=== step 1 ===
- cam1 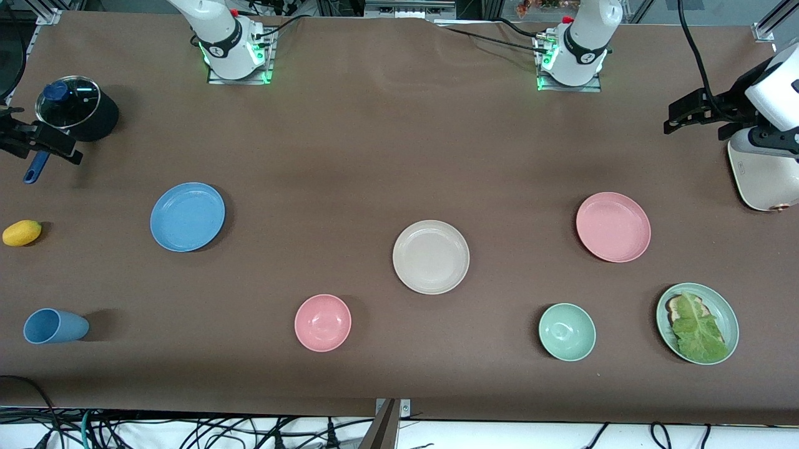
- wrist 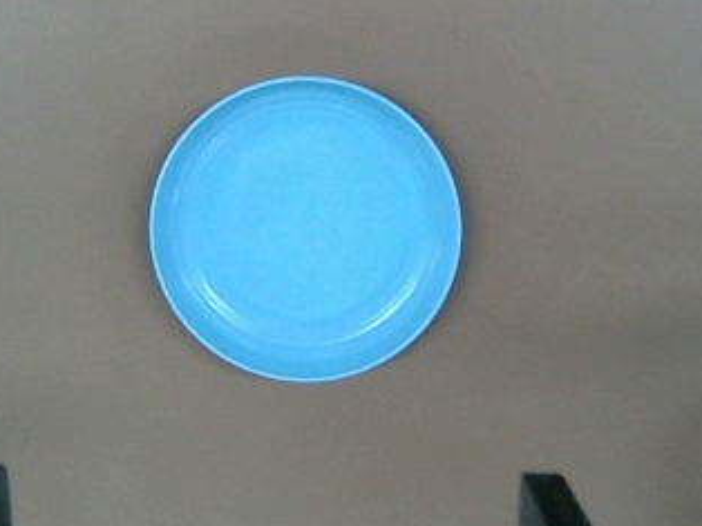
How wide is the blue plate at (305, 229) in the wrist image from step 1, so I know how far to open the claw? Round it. 0.20 meters
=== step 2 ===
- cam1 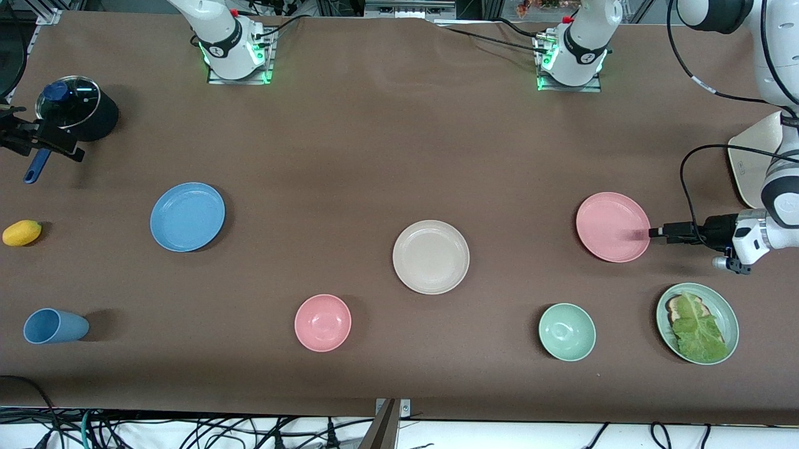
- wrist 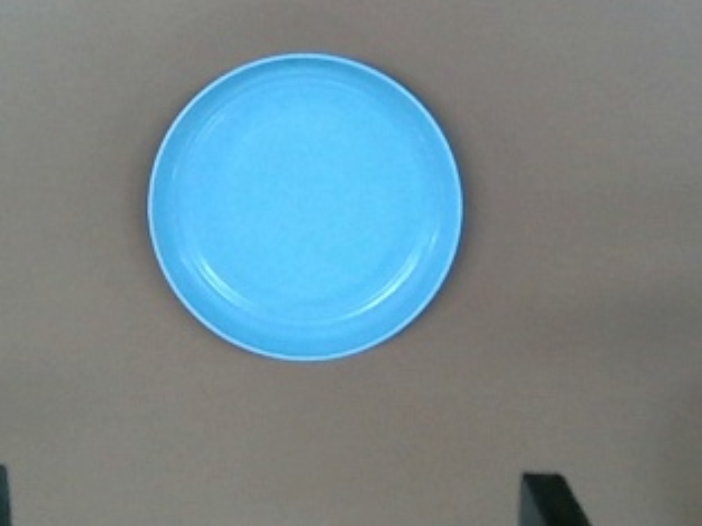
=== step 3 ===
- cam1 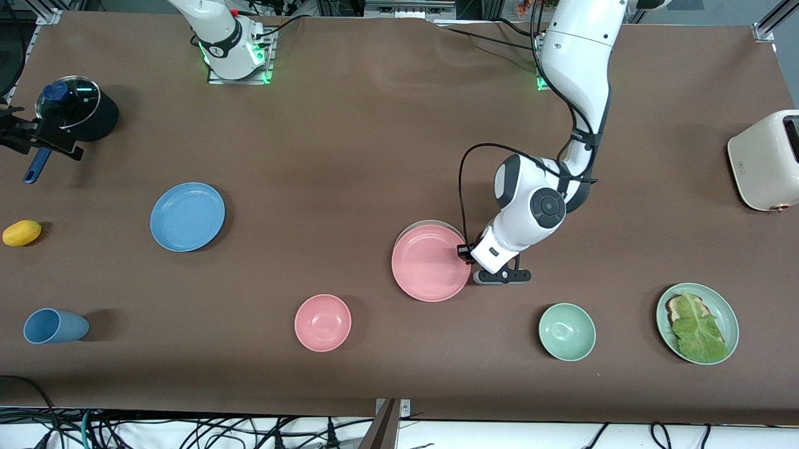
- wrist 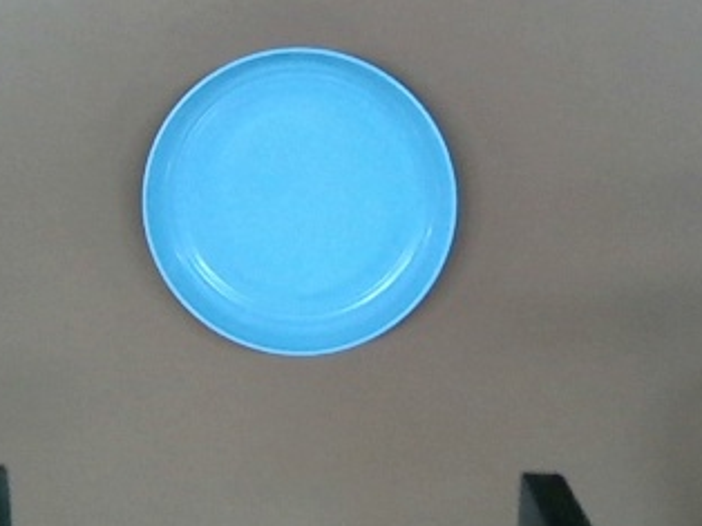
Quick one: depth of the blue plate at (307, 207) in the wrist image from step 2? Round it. 0.56 meters
